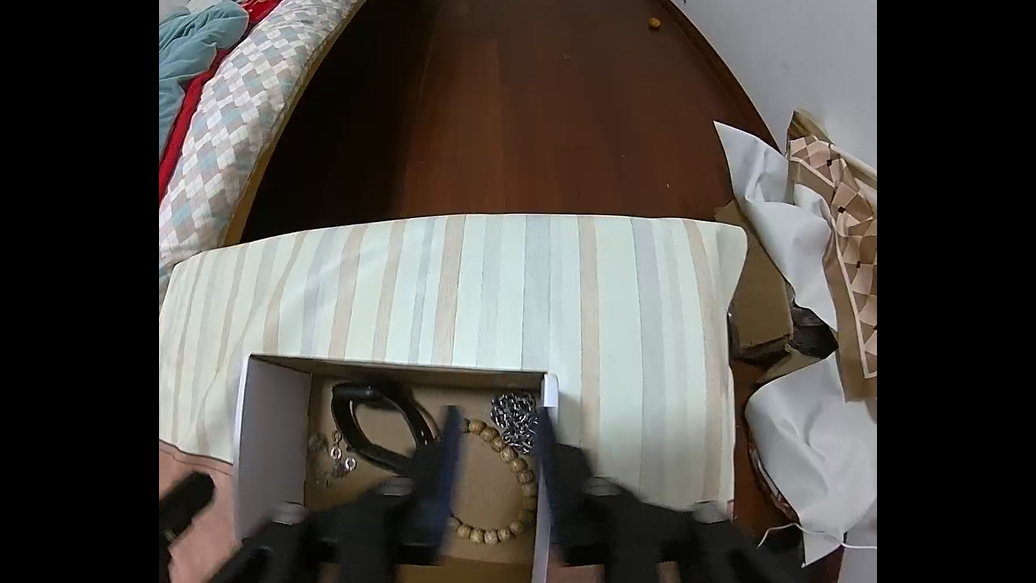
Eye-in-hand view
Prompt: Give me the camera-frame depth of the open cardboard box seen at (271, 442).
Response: Somewhere near 6.9 inches.

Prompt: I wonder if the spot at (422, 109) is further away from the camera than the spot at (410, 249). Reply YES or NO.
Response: YES

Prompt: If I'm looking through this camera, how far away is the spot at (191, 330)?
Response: About 10.2 inches.

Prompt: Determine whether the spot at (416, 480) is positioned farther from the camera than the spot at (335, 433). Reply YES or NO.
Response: NO

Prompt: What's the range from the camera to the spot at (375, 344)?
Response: Approximately 9.4 inches.

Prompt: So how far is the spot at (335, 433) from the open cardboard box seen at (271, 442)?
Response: I get 1.9 inches.

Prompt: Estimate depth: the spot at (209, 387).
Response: Roughly 8.9 inches from the viewpoint.

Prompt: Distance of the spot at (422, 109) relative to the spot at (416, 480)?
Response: Straight line: 42.7 inches.

